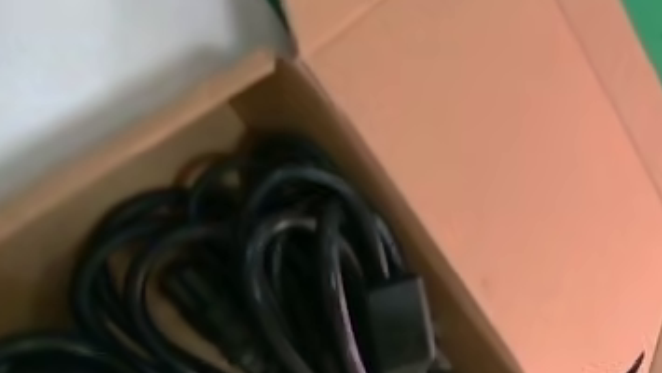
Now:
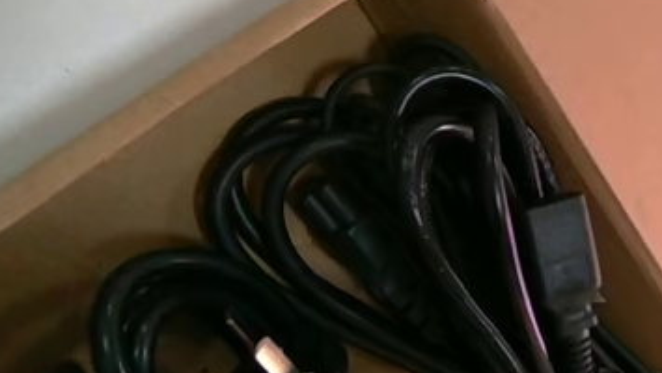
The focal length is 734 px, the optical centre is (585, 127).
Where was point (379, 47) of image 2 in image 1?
[248, 139]
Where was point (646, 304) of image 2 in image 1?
[491, 370]
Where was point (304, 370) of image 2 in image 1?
out of view
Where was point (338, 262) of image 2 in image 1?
[200, 335]
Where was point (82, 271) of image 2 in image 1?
out of view
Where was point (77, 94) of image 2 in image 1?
out of view
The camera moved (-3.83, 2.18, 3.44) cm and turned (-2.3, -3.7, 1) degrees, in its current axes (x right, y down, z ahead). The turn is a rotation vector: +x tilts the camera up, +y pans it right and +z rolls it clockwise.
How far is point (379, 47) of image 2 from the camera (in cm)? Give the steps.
Match in image 1: (248, 139)
Lens distortion: small
Corrected for the turn = (248, 139) rotated by (2.3, 3.7, -1) degrees = (304, 115)
Shift in x = 304 − 379 = -75 px
Pixels from centre = 304 − 585 = -281 px
Depth = (focal length × move right − pixels from centre × move ahead) ÷ shift = (734 × (-3.83) − (-281) × 3.44) ÷ (-75) = (-2811.22 − (-966.64)) ÷ (-75) = -1844.58 ÷ (-75) = 24.6 cm
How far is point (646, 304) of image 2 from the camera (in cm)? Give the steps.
Match in image 1: (491, 370)
Lens distortion: small
Corrected for the turn = (491, 370) rotated by (2.3, 3.7, -1) degrees = (544, 338)
Shift in x = 544 − 646 = -102 px
Pixels from centre = 544 − 585 = -41 px
Depth = (focal length × move right − pixels from centre × move ahead) ÷ shift = (734 × (-3.83) − (-41) × 3.44) ÷ (-102) = (-2811.22 − (-141.04)) ÷ (-102) = -2670.18 ÷ (-102) = 26.2 cm
